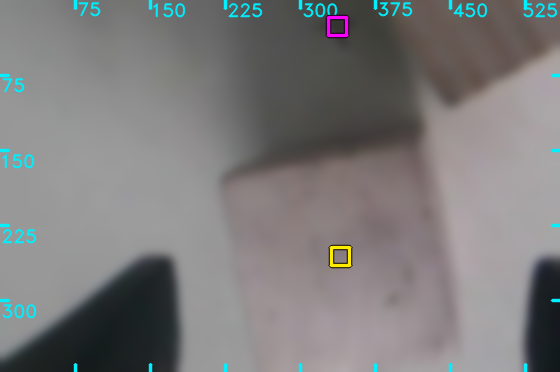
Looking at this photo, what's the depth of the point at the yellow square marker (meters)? approx. 0.122 meters
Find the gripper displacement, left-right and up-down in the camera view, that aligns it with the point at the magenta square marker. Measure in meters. left 0.002 meters, up 0.038 meters
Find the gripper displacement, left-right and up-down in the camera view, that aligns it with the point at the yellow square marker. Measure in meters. left 0.001 meters, up 0.006 meters
